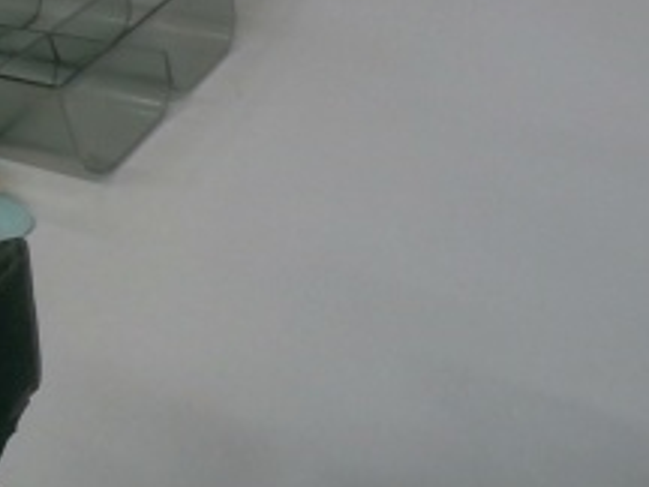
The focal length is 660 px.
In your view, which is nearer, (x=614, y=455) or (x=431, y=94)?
(x=614, y=455)

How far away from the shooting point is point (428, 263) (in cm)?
21.3

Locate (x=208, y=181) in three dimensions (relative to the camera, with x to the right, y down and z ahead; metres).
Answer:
(-0.044, -0.023, 0.245)

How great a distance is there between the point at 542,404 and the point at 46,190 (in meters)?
0.187

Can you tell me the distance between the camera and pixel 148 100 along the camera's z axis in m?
0.259

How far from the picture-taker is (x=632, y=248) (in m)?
0.217

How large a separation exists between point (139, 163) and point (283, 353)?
0.109 metres

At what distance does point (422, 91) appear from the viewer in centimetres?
28.6

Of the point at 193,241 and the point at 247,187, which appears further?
the point at 247,187

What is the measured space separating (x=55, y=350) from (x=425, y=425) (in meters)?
0.108

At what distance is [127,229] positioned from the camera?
8.94 inches

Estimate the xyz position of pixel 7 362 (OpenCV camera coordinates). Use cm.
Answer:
(-3.7, 1.4, 7.4)

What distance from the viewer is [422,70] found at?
11.74 inches

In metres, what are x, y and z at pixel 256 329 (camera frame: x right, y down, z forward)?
(-0.020, 0.025, 0.195)

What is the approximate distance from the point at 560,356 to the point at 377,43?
0.188 meters

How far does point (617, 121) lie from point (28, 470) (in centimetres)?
24.5

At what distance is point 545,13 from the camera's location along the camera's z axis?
1.106ft

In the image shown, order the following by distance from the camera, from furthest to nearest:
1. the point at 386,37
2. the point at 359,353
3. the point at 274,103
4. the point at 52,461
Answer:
the point at 386,37
the point at 274,103
the point at 359,353
the point at 52,461

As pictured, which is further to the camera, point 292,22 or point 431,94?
point 292,22

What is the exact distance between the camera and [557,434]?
0.558ft

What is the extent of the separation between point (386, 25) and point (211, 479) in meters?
0.246

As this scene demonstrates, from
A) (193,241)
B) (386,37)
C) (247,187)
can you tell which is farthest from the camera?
(386,37)

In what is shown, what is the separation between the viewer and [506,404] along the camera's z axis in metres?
0.176
